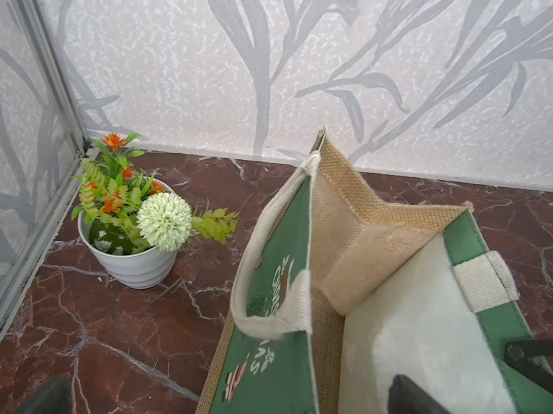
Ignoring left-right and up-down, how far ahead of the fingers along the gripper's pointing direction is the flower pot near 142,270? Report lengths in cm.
26.9 centimeters

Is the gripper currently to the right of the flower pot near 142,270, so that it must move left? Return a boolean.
True

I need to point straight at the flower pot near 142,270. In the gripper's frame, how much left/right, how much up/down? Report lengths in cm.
Left 11.5 centimeters, then down 15.2 centimeters

